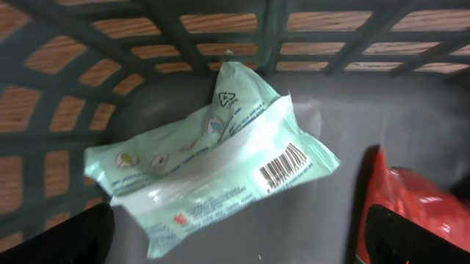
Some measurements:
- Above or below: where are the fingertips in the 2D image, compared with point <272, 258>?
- Above.
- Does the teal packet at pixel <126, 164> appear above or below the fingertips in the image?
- Above.
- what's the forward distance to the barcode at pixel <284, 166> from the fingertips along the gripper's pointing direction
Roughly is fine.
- 3 centimetres.
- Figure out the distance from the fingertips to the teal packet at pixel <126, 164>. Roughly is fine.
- 7 centimetres.
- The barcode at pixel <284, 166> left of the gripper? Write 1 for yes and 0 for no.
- 0
